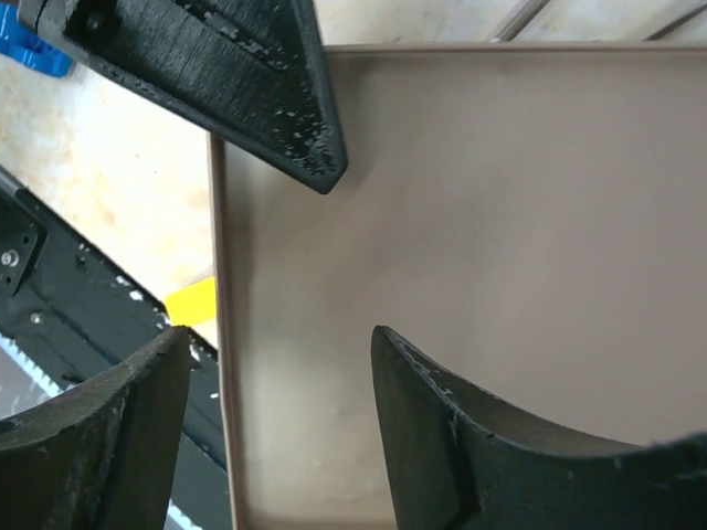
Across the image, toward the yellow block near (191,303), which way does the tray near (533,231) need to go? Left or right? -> Left.
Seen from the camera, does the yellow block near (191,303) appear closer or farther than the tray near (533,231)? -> Farther.
